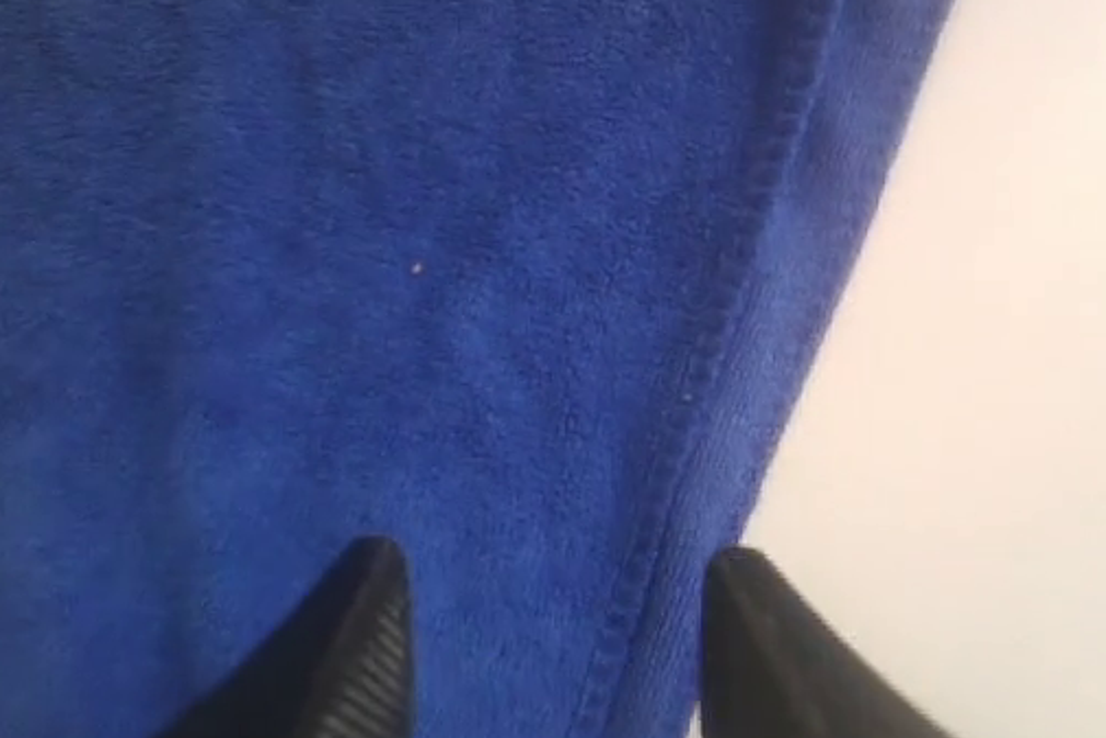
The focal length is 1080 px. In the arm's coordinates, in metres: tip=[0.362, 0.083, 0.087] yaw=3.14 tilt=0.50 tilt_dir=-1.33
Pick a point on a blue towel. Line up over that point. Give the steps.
Blue towel: pixel (314, 204)
Where the gripper would land: (594, 571)
Offset right in the image ≈ -0.055 m
Offset up in the image ≈ 0.068 m
Image right, in the arm's axes = (cos(yaw), sin(yaw)) = (cos(3.14), sin(3.14)) = (-1.000, 0.002)
Image up, in the arm's axes = (-sin(yaw), cos(yaw)) = (-0.002, -1.000)
Move = offset right · image right + offset up · image up = -0.055 · (-1.000, 0.002) + 0.068 · (-0.002, -1.000) = (0.055, -0.068) m
New position = tip + move = (0.362, 0.083) + (0.055, -0.068) = (0.417, 0.015) m
Distance to move = √(0.055² + (-0.068)²) = 0.087 m
Lined up before moving (within 0.02 m)? 0.087 ≥ 0.02, so no
